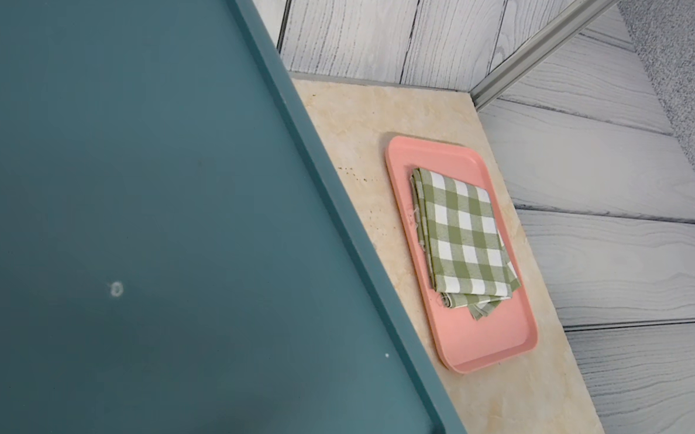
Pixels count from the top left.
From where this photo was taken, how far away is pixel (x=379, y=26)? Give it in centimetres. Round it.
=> Somewhere near 54 centimetres.
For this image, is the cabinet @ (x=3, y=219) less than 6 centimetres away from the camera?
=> No
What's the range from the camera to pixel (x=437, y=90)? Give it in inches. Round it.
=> The depth is 27 inches.
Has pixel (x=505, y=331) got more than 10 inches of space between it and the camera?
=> Yes
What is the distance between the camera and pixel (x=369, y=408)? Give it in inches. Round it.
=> About 5 inches.
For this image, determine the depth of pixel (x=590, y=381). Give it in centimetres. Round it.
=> Close to 70 centimetres.
